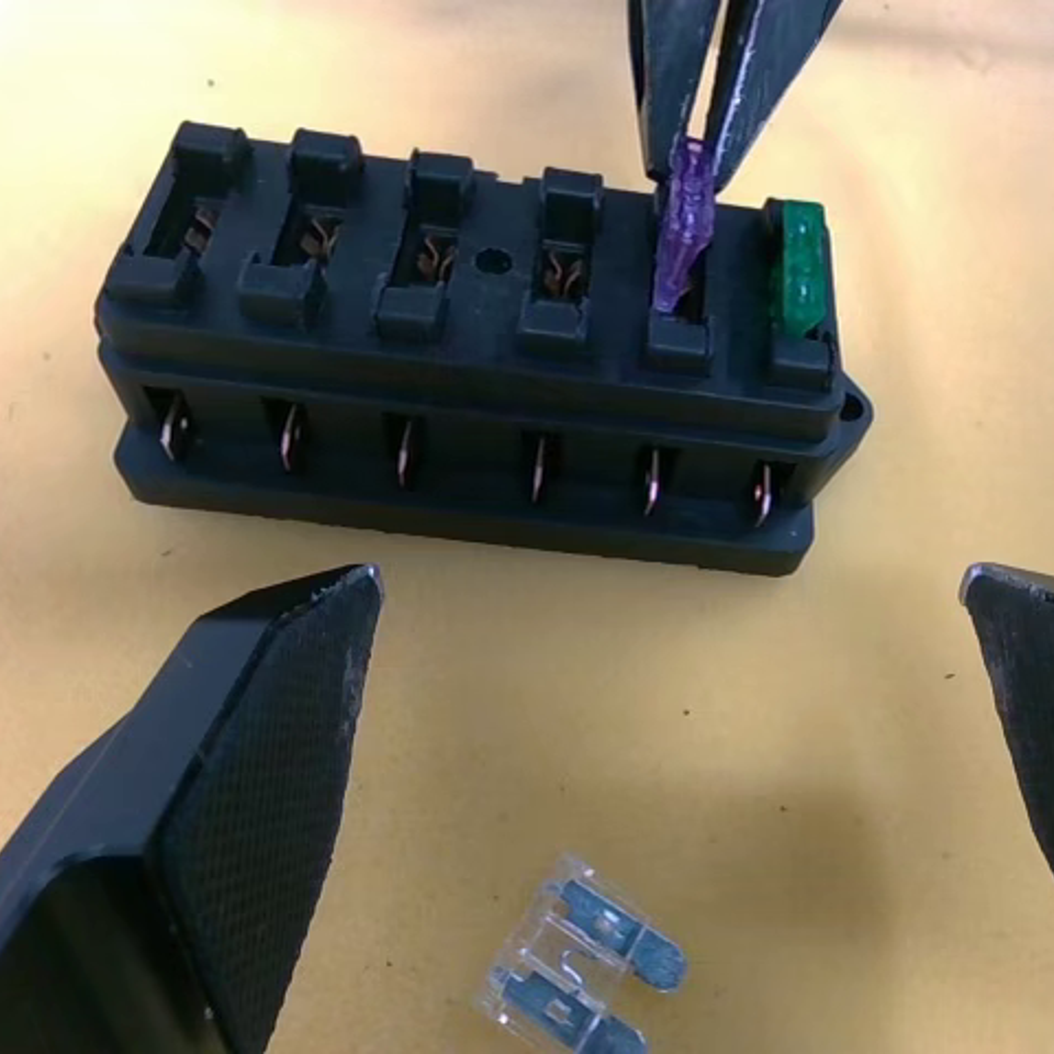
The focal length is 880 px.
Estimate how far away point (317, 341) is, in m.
0.106
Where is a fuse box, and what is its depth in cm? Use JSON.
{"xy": [481, 352], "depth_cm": 10.7}
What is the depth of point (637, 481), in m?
0.122
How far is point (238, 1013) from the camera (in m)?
0.065
